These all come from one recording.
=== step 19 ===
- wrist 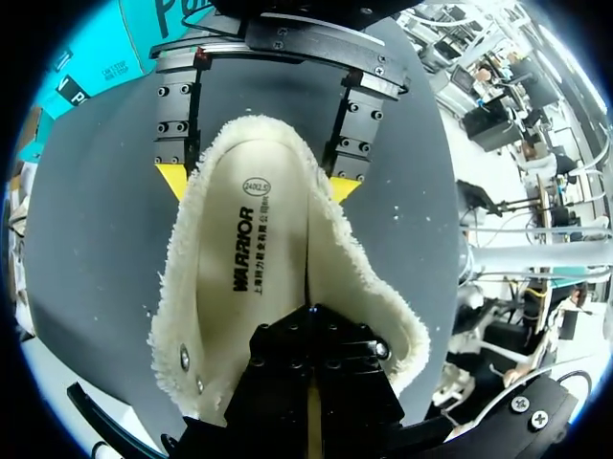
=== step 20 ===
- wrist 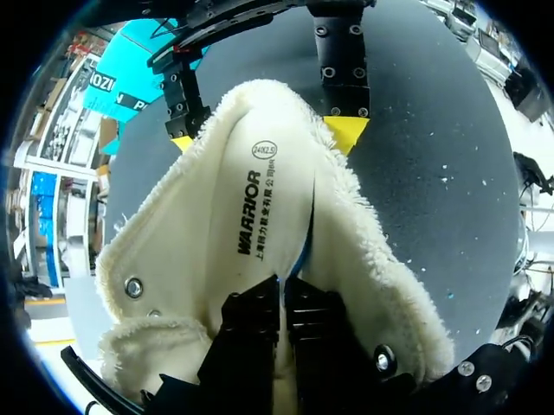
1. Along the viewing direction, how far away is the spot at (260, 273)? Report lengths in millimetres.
99 millimeters
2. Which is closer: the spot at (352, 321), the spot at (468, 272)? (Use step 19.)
the spot at (352, 321)
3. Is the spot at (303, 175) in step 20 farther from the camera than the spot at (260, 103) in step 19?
no
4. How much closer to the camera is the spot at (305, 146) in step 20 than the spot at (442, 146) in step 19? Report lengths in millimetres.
126 millimeters
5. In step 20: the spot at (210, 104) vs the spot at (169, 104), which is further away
the spot at (210, 104)
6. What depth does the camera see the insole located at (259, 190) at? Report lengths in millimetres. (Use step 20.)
99 millimeters
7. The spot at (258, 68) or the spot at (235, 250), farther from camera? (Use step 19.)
the spot at (258, 68)
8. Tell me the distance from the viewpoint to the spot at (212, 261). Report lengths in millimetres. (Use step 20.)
98 millimeters
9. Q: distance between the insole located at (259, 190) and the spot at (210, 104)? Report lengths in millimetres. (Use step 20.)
134 millimeters
